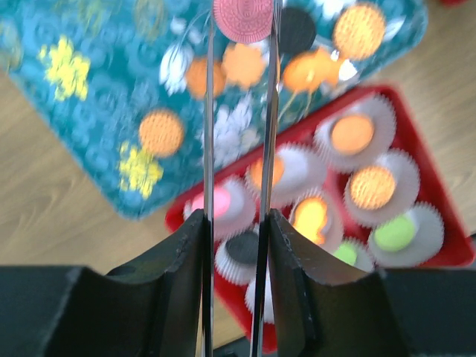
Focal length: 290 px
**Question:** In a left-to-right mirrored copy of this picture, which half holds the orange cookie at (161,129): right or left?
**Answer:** right

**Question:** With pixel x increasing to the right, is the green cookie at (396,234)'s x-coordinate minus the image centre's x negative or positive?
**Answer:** positive

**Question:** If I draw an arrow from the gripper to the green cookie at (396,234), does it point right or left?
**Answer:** right

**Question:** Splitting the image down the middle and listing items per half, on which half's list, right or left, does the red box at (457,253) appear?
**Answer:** right

